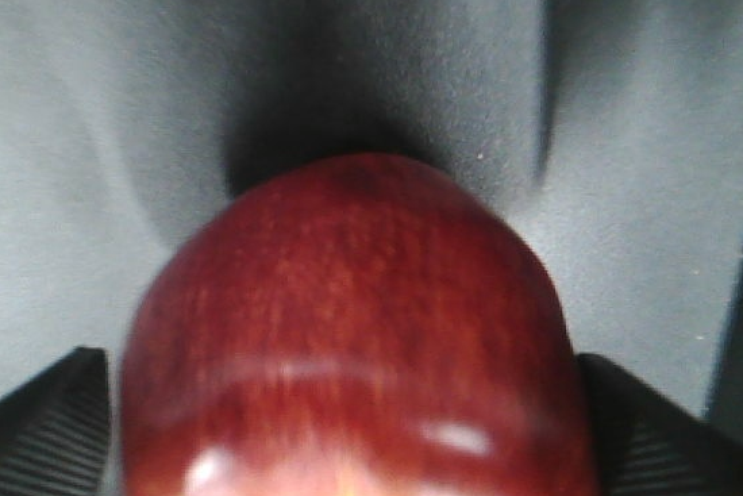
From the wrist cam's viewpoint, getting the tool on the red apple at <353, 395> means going up.
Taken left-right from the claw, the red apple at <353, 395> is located 0.1 cm to the right.
